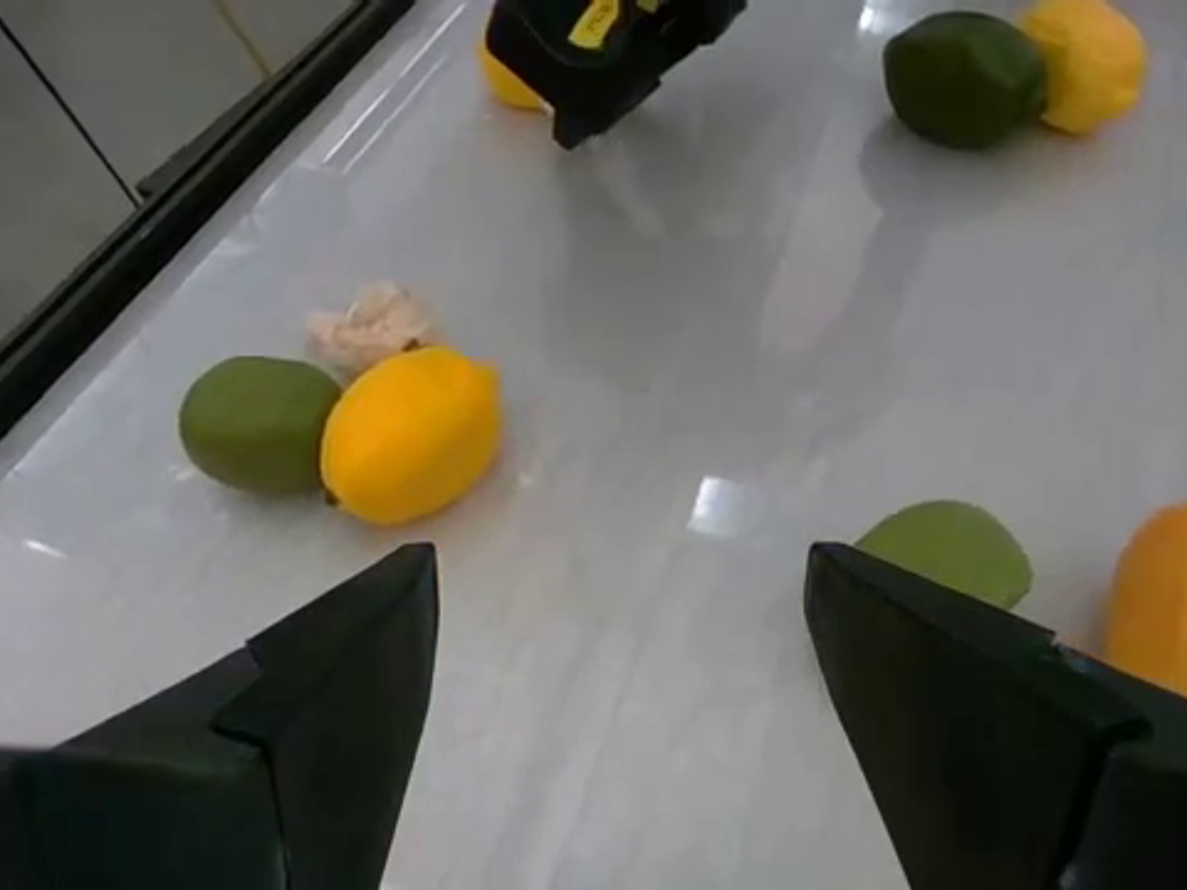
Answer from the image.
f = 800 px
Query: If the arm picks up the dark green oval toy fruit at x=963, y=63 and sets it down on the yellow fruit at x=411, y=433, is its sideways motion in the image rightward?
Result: no
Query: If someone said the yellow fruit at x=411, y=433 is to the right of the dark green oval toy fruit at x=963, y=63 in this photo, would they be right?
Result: no
